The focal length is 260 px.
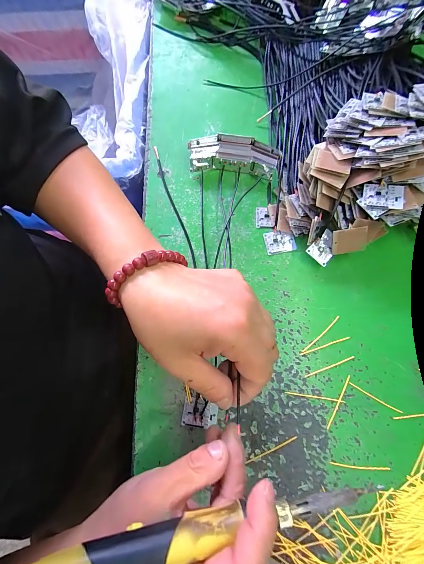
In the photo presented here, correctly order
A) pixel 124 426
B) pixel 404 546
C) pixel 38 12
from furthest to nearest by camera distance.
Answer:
pixel 38 12 > pixel 124 426 > pixel 404 546

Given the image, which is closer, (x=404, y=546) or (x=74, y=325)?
(x=404, y=546)

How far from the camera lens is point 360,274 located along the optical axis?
0.916 ft

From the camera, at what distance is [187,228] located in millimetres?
290

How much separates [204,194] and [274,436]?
0.853ft

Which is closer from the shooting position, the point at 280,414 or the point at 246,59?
the point at 280,414

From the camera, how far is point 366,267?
0.281 metres

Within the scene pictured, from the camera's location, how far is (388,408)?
245mm

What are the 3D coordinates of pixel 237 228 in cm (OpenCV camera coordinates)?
(2.9, -5.9, 28.9)

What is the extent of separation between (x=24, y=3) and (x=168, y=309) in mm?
964

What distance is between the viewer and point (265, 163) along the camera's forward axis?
28.9 centimetres

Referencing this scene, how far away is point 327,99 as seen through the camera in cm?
29.8

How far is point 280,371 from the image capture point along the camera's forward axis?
25.4cm

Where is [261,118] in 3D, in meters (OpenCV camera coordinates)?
(0.061, -0.199, 0.317)

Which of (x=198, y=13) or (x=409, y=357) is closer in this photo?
(x=409, y=357)

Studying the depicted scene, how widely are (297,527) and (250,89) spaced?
0.469m

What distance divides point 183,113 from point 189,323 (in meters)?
0.297

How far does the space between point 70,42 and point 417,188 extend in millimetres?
969

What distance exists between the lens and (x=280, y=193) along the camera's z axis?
291mm

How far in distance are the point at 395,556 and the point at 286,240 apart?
290 millimetres

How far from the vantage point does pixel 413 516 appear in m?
0.223

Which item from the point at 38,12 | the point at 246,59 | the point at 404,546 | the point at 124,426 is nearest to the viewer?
the point at 404,546

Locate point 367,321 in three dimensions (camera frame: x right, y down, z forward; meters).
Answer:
(0.159, 0.041, 0.267)
